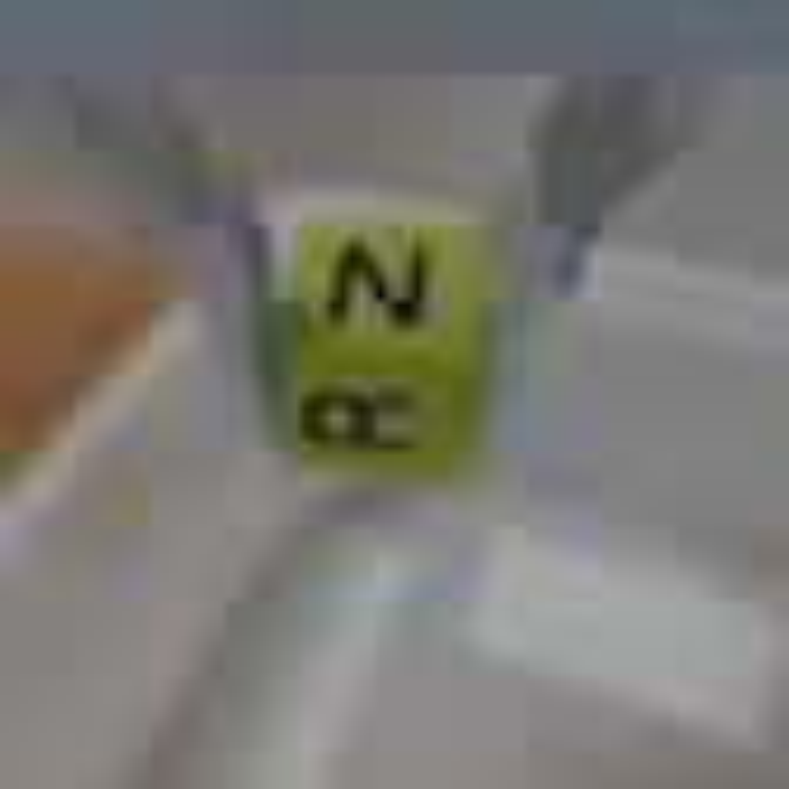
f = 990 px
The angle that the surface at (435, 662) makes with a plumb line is 89°.
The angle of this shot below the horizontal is 46°.
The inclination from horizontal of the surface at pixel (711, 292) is 49°.
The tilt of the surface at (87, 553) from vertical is 8°.
